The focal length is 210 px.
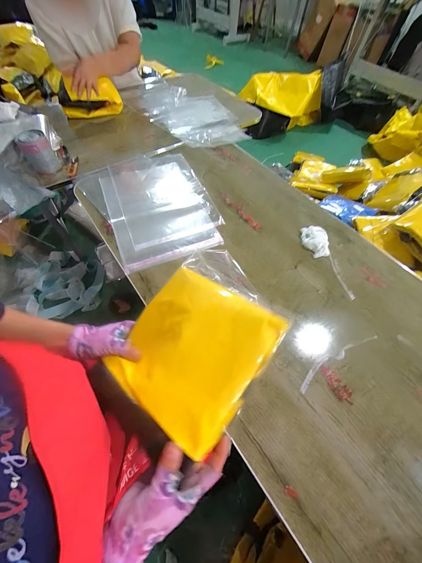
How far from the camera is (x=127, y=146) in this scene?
2.905 ft

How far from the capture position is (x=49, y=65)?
1.205 m

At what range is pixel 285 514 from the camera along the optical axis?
0.313 m

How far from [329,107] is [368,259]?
2083mm

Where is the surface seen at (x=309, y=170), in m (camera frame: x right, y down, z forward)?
(0.673, -0.752, 1.427)

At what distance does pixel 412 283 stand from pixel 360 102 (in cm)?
221.5

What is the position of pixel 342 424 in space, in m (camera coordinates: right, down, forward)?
(0.231, 0.250, 0.367)

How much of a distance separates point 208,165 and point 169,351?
709 mm

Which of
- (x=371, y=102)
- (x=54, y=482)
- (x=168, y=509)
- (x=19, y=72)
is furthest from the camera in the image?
(x=371, y=102)

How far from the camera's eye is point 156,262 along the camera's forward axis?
534 mm

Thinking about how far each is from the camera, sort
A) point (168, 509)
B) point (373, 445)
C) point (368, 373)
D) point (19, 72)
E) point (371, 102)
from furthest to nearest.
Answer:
point (371, 102) > point (19, 72) > point (368, 373) > point (373, 445) > point (168, 509)

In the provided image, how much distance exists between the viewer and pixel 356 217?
85.2 centimetres

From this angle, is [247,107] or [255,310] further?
[247,107]

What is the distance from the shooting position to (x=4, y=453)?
0.557 ft

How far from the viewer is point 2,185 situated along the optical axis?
619 mm

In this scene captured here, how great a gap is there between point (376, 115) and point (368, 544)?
286.1 centimetres

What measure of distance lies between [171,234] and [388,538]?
674 mm

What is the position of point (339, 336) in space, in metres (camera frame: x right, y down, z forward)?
(0.276, 0.119, 0.452)

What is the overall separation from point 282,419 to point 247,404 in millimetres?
64

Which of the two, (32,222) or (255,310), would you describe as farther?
(32,222)

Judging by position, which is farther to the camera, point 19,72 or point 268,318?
point 19,72

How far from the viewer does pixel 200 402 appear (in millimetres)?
254

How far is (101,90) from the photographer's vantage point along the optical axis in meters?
0.836
